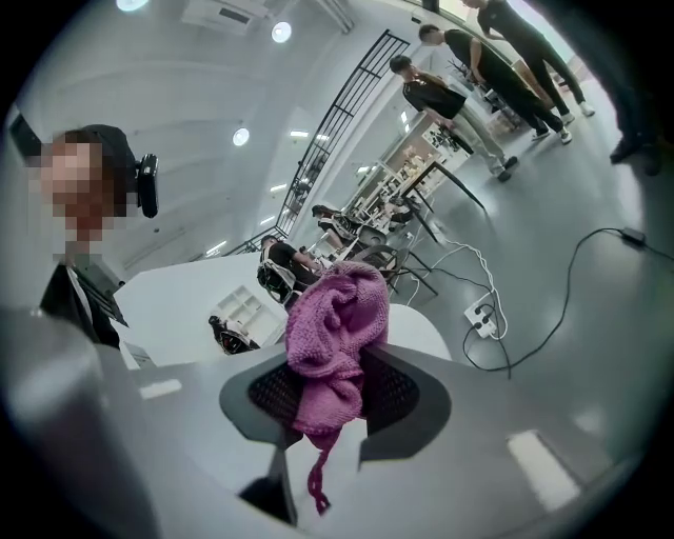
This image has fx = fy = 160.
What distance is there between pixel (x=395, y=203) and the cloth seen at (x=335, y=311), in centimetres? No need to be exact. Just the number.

413

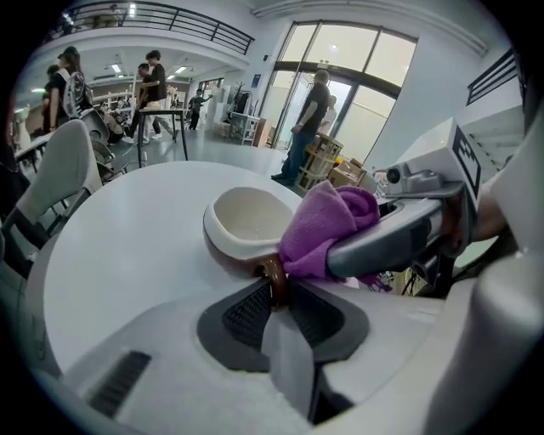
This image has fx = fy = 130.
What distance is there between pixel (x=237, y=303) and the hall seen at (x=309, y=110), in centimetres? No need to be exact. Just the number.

201

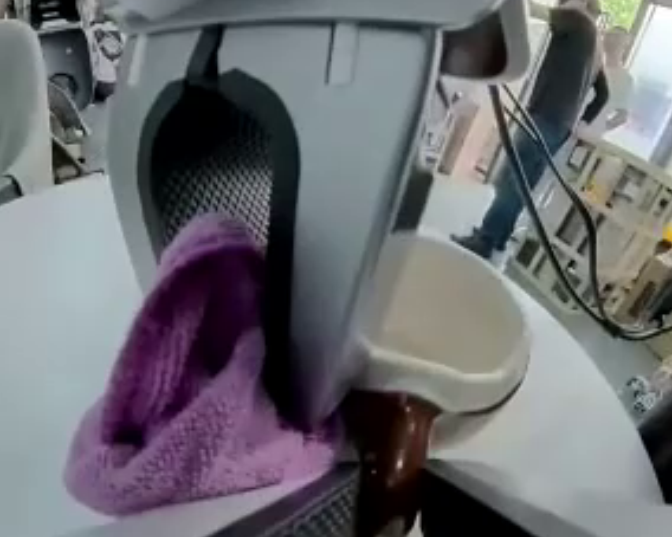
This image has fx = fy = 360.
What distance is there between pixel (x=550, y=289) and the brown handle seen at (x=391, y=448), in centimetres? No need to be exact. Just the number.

232

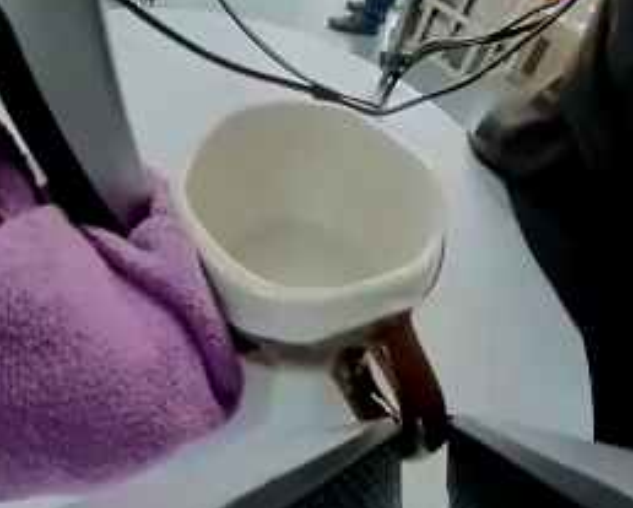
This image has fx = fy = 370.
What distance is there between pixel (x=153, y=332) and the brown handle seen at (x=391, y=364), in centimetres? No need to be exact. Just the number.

6

